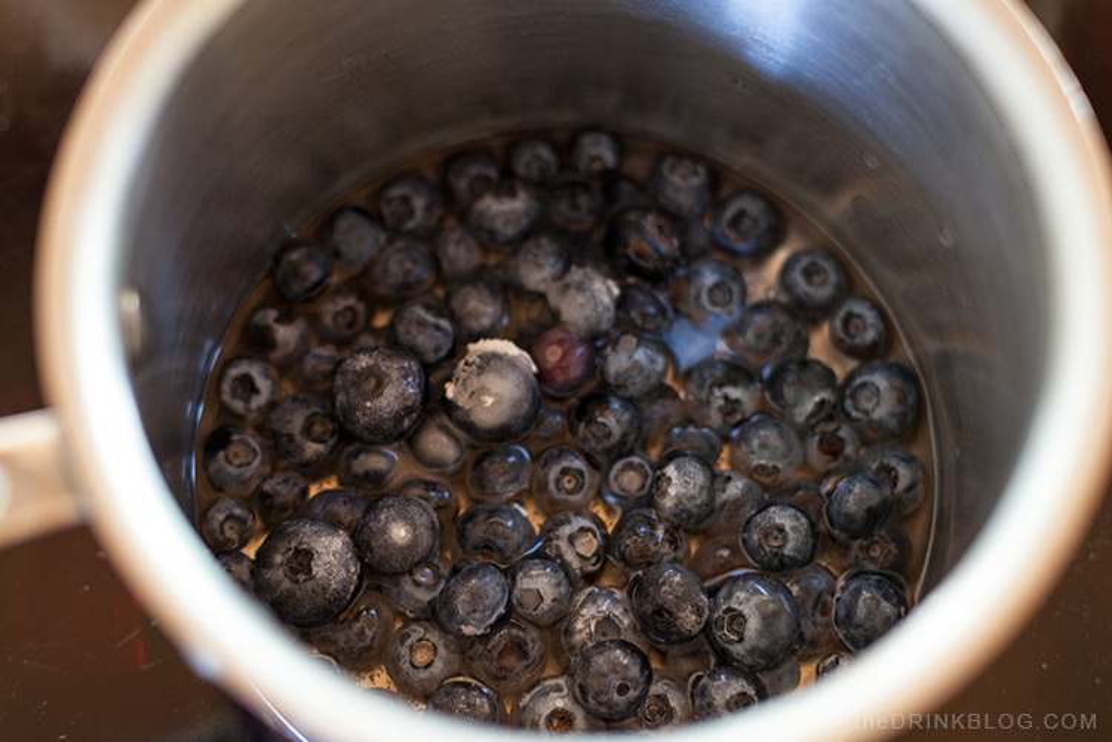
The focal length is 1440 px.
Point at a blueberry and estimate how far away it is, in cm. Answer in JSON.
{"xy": [306, 572], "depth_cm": 23.8}
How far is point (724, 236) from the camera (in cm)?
27.8
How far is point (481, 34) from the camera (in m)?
0.25
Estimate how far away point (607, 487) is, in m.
0.26
